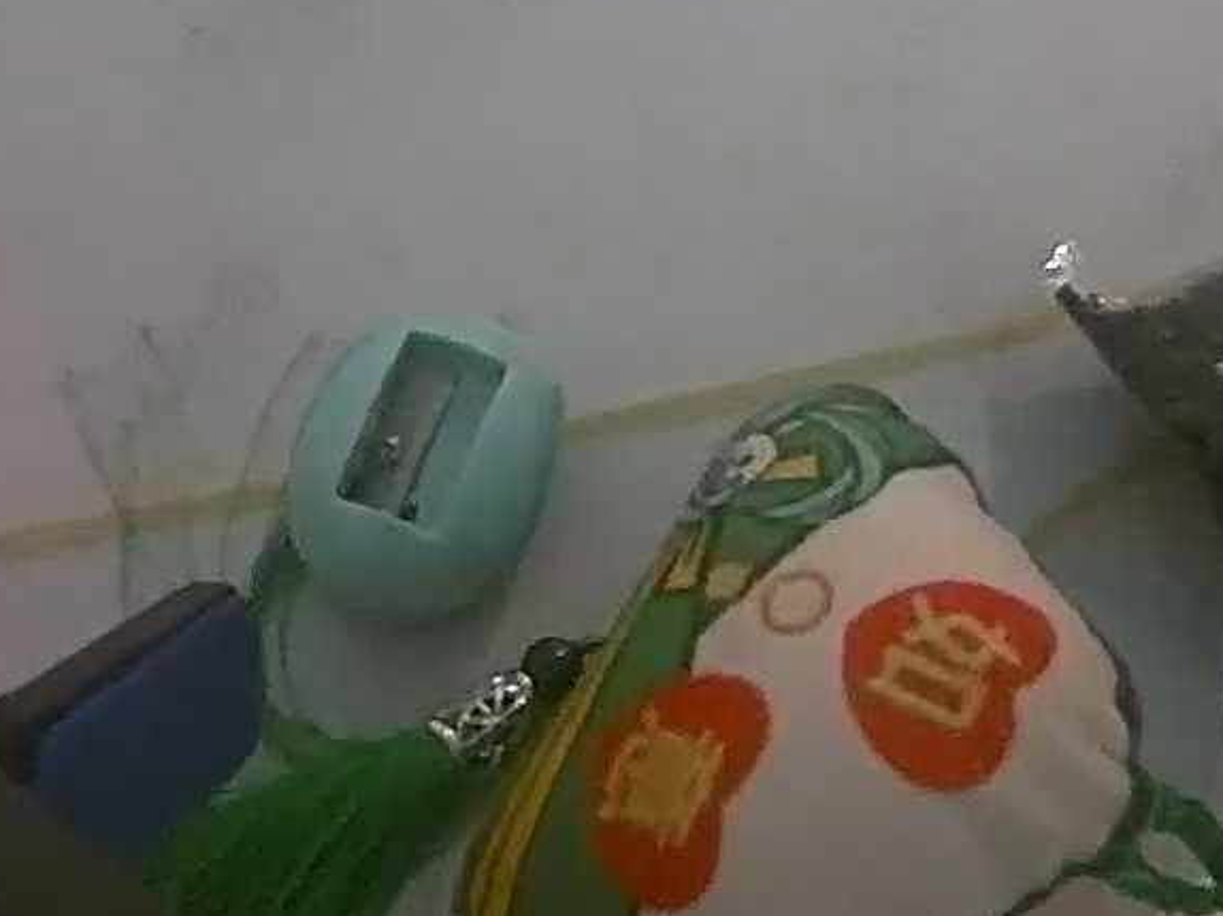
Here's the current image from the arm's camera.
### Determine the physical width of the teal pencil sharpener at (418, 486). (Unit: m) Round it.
0.03 m

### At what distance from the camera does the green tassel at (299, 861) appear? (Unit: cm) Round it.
17 cm

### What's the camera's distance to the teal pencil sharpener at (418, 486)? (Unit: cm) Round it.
18 cm

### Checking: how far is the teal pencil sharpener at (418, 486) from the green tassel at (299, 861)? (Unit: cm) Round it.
5 cm

